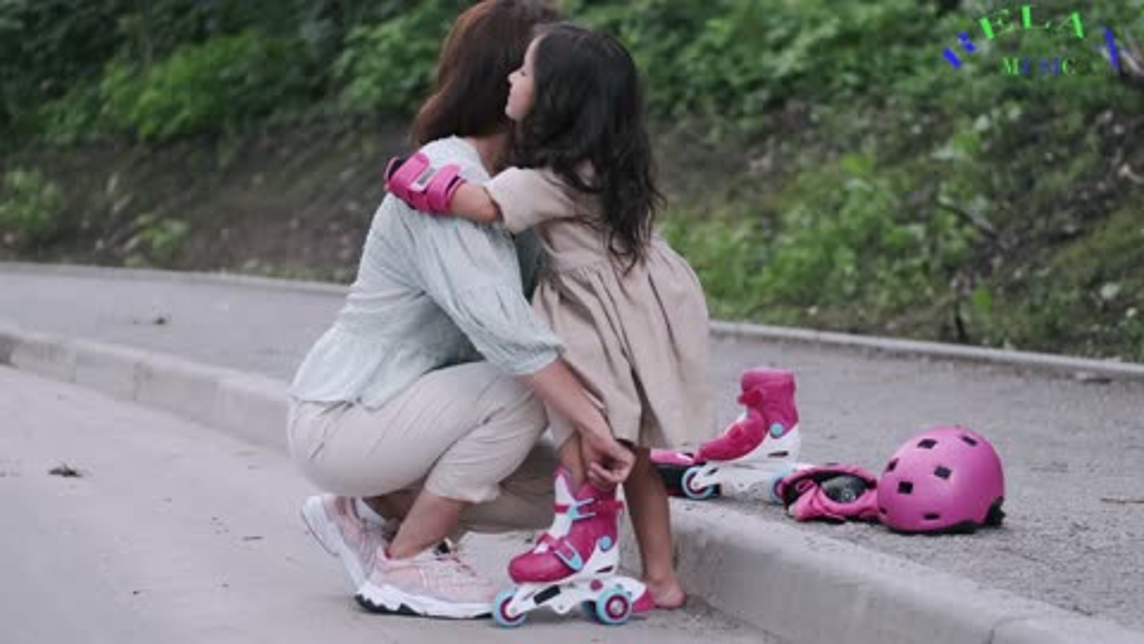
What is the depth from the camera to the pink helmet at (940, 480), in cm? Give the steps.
Edges: (876, 482), (1005, 482)
Physical span across the view ≈ 32.8 cm
Span in pixels = 1005 - 876 = 129 px
Focal length ≈ 3470 px
Distance = focal length * physical span / span in pixels = 3470 * 32.8 / 129 = 882.3 cm
